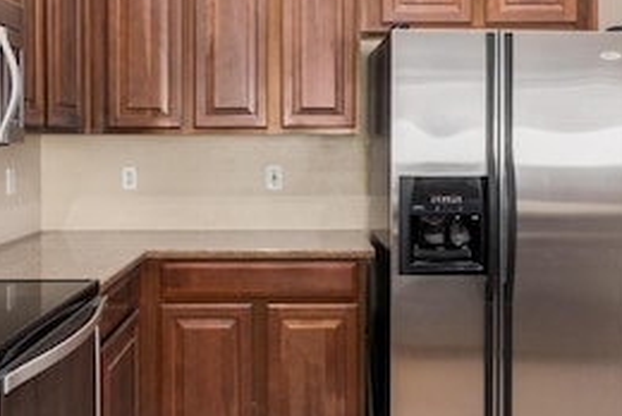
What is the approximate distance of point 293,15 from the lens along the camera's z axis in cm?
309

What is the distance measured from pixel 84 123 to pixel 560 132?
197 centimetres

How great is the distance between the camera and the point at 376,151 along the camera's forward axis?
3.08m

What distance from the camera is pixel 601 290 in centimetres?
276

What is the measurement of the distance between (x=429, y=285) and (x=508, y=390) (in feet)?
1.63

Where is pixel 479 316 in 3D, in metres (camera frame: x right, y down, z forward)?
(0.63, 0.40, 2.76)

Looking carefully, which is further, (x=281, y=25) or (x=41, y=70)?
(x=281, y=25)

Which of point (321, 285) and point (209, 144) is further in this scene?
point (209, 144)

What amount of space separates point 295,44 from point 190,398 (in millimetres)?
1556

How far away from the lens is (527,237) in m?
2.71

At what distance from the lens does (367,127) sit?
3330 mm

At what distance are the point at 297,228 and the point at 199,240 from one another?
547 mm

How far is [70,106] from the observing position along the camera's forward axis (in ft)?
9.44

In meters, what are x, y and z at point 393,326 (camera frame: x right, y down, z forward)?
(0.31, 0.44, 2.77)

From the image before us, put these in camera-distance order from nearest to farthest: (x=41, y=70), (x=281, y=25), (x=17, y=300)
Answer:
(x=17, y=300) → (x=41, y=70) → (x=281, y=25)

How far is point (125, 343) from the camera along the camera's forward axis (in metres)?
2.61

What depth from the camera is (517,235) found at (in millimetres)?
2704

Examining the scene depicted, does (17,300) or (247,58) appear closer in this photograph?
(17,300)

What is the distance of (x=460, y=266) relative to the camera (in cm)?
273

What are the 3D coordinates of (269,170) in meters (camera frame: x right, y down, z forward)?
(-0.21, -0.20, 3.50)

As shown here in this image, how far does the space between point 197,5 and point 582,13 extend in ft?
5.68

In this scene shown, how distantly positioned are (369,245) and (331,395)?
0.64 metres

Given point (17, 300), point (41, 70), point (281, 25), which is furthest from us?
point (281, 25)
